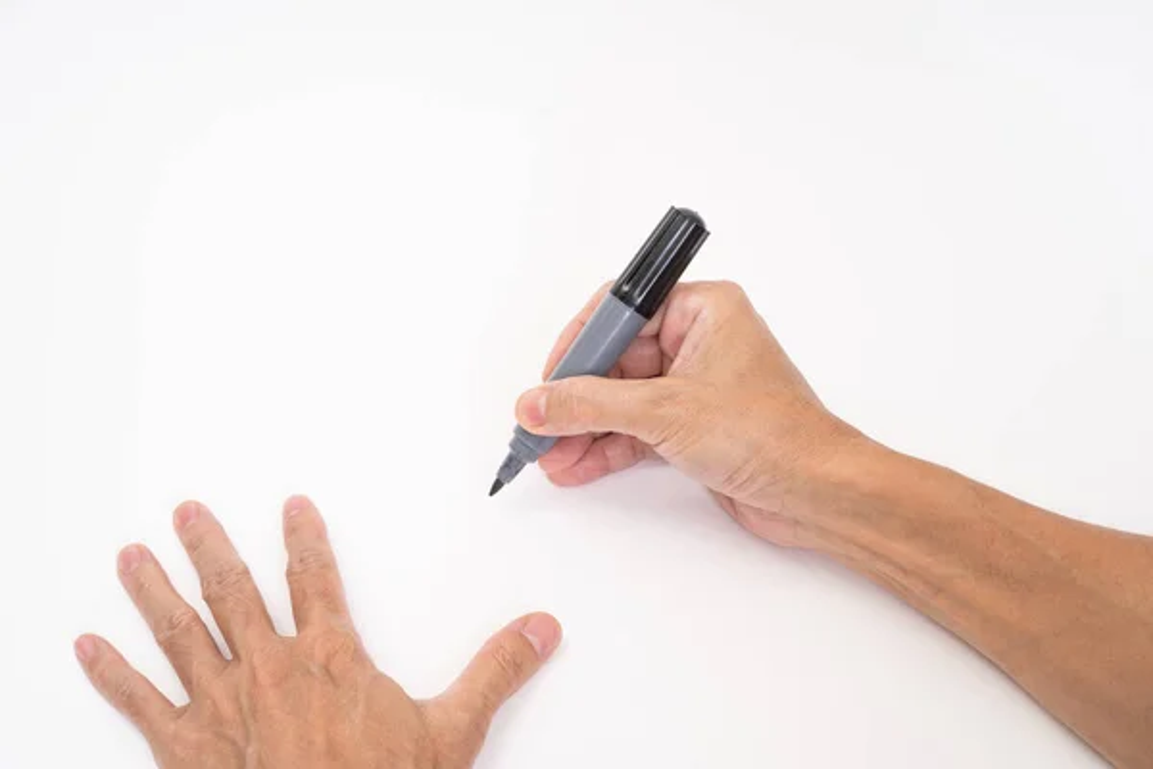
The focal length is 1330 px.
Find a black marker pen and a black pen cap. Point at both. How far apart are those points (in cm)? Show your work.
Black marker pen: at (615, 320), depth ≈ 58.4 cm
Black pen cap: at (662, 260), depth ≈ 57.2 cm
Offset across the image ≈ 3.2 cm
Depth offset = 58.4 - 57.2 = 1.2 cm
Total distance = √(offset across the image² + depth offset²) = √(3.2² + 1.2²) = 3.4 cm
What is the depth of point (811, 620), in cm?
58.8
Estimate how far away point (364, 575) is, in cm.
59.7
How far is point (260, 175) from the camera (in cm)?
72.5
